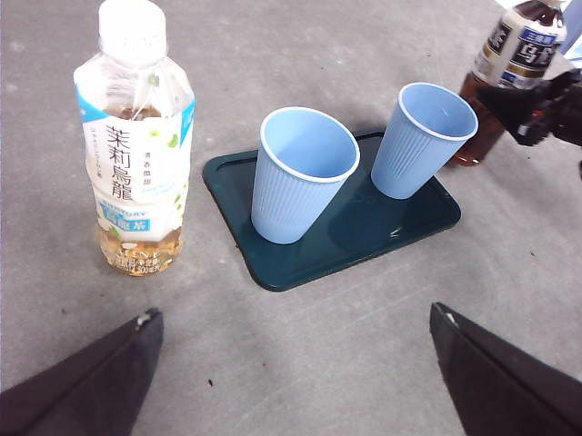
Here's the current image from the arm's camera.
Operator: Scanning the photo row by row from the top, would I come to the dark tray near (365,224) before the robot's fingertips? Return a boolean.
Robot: True.
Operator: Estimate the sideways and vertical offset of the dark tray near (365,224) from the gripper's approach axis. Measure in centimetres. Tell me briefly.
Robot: Go 7.1 centimetres right and 8.9 centimetres down.
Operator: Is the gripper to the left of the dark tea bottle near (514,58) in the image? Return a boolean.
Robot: True
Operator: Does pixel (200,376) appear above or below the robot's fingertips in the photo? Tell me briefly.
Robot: In the photo, pixel (200,376) is below the robot's fingertips.
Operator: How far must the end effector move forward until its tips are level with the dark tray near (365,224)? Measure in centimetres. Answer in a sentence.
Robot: Projected onto the approach axis, the distance from the fingertips to the dark tray near (365,224) comes to 30.5 centimetres.
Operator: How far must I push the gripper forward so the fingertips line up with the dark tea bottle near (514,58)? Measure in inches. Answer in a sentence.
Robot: Counting only the direction the gripper points, the dark tea bottle near (514,58) is ahead of the jaw tips by 13.2 inches.
